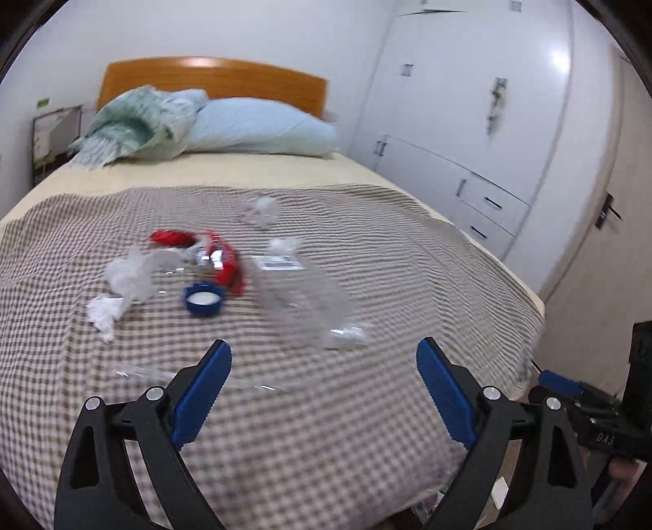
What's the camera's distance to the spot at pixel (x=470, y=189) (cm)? 126.0 centimetres
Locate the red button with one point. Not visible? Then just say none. none
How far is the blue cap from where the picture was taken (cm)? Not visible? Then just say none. 27.8 centimetres
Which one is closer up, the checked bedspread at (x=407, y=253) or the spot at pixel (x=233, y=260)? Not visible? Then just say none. the spot at pixel (x=233, y=260)
